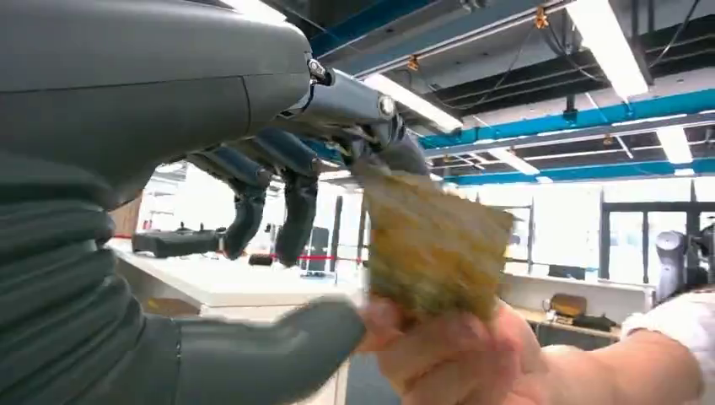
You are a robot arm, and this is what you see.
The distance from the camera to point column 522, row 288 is 2.70 m.
